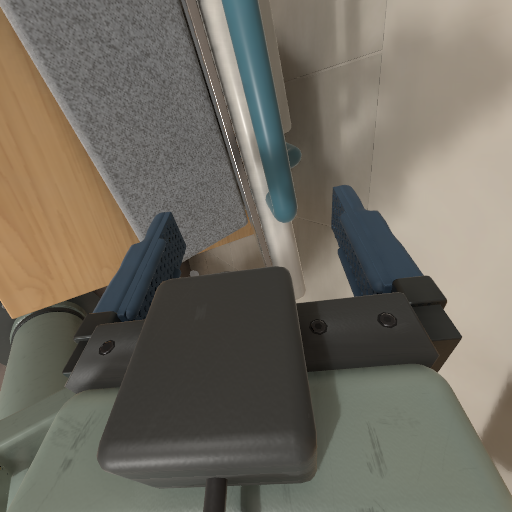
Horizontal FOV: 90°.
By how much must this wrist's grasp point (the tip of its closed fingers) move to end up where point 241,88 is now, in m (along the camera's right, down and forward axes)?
(-0.011, -0.123, 0.063)

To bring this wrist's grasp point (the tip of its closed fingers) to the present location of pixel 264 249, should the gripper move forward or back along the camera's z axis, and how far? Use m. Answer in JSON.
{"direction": "forward", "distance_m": 0.154}

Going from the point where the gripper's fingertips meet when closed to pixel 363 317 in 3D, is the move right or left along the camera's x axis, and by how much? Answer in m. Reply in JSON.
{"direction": "right", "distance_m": 0.030}

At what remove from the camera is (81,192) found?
47.8 centimetres

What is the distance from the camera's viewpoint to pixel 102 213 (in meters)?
0.508

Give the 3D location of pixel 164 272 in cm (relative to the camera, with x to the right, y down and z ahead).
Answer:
(-4.8, 0.9, 13.2)

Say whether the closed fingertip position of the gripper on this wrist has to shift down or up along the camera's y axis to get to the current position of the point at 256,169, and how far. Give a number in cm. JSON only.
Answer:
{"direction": "up", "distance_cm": 6.5}

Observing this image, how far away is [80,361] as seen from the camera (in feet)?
0.236

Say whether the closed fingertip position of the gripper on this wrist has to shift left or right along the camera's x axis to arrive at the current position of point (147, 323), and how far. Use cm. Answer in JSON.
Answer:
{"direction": "left", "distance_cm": 2.0}

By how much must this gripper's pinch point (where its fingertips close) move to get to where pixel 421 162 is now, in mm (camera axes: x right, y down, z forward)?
(259, -122, 237)

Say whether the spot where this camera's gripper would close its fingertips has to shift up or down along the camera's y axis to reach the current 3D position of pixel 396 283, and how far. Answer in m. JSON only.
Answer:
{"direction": "down", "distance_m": 0.032}

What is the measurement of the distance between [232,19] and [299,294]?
28.8cm

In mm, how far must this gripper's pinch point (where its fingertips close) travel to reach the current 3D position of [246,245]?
780

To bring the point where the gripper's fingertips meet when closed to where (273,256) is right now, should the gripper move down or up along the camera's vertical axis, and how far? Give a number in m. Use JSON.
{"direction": "down", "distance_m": 0.024}

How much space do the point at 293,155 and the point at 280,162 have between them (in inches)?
7.66

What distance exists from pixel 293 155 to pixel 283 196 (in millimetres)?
192

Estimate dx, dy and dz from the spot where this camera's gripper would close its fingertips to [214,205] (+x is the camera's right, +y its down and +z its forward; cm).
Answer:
(-8.8, -8.7, 39.2)

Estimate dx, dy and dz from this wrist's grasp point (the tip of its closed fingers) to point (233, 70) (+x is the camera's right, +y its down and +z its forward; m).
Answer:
(-0.017, -0.133, 0.057)

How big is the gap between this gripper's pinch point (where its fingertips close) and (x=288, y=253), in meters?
0.163

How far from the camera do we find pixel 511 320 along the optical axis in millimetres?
368
